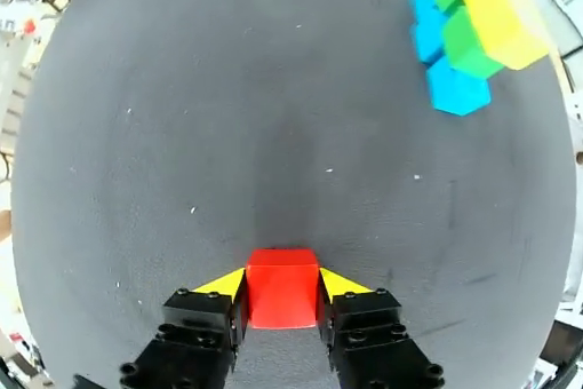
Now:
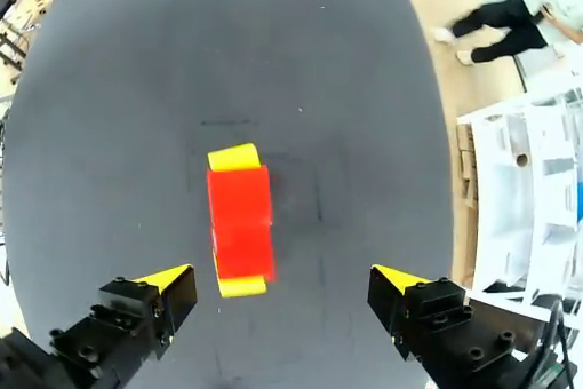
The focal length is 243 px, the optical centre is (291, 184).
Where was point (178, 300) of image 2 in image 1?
on the gripper
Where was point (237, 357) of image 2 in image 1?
[420, 282]
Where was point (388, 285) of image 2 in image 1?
on the gripper
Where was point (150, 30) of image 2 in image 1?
out of view
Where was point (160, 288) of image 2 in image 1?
on the gripper
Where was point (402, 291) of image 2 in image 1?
on the gripper
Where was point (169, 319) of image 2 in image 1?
on the gripper
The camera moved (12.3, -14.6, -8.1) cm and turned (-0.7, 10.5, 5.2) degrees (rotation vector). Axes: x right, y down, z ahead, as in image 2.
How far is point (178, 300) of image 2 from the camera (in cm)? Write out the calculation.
In image 1: it moves with the camera, so can't triangulate
Depth ≈ 8.6 cm
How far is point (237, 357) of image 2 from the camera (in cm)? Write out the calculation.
In image 1: (420, 282)
Lens distortion: too large to triangulate
Depth ≈ 22.1 cm
